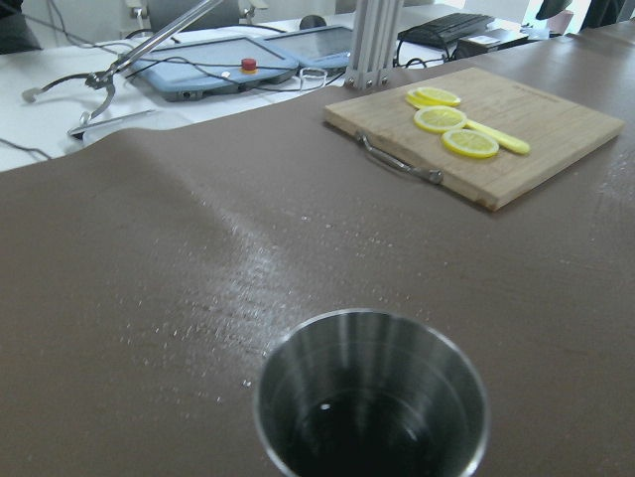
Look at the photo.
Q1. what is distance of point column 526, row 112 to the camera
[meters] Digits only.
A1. 0.595

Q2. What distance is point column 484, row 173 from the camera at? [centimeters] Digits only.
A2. 45.0

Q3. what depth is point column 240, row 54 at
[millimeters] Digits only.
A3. 972

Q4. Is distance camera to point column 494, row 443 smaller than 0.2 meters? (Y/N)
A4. N

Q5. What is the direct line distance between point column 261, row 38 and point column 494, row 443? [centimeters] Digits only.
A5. 103.5

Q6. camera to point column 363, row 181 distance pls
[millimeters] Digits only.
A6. 452

